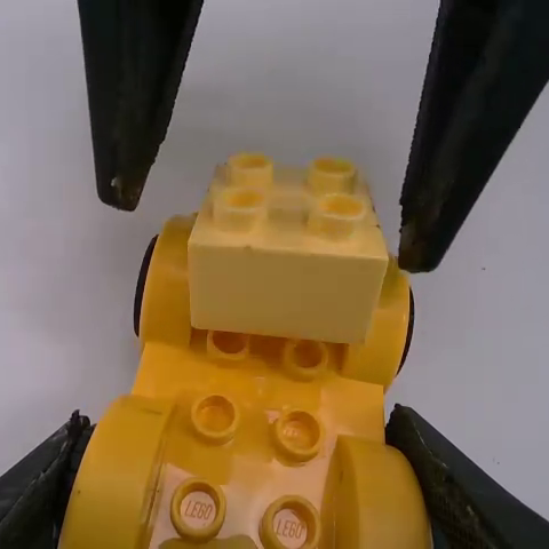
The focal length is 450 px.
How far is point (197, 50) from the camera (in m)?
0.21
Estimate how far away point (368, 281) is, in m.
0.08
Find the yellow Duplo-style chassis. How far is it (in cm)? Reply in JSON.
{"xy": [279, 395], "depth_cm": 9.1}
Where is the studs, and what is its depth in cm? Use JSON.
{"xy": [199, 509], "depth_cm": 7.7}
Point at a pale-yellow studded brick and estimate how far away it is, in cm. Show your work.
Location: (286, 281)
Opposite edges: (190, 236), (389, 256)
Apparent size = √((389 - 190)² + (256 - 236)²) = 200 px
Physical size ≈ 3.3 cm
Depth = focal length × physical size / apparent size = 450 × 3.3 / 200 = 7.4 cm
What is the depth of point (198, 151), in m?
0.16
